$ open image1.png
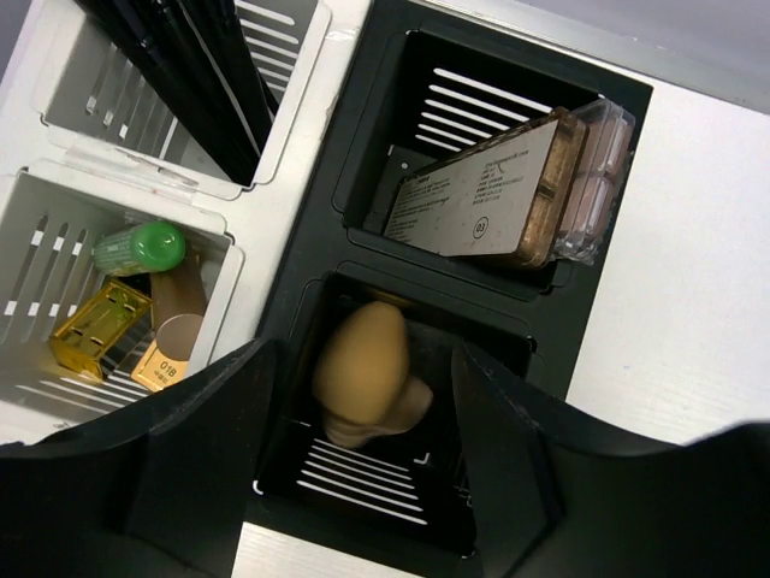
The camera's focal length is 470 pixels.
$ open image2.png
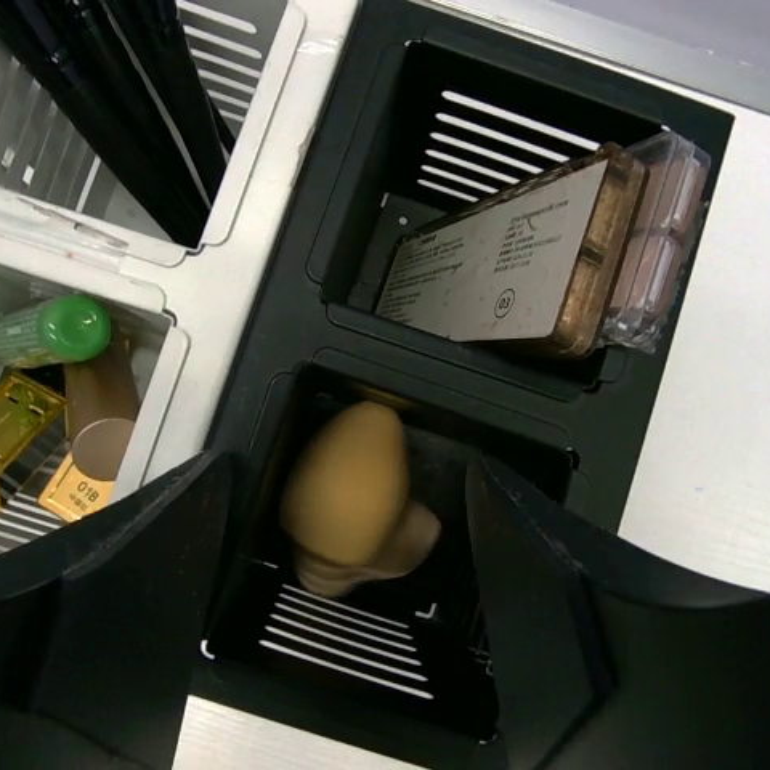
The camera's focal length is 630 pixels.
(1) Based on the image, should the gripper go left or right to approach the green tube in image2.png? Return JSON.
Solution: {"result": "left"}
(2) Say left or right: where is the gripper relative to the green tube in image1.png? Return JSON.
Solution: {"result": "right"}
